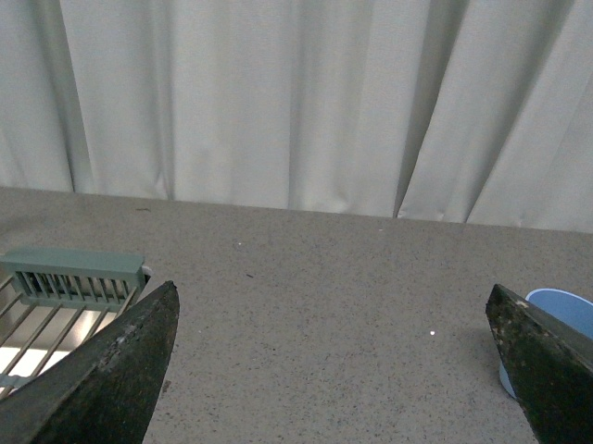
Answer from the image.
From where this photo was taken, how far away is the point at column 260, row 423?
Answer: 34.1 cm.
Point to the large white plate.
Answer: No large white plate in view, so I can't say.
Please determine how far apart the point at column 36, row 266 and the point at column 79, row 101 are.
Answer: Roughly 27.0 cm.
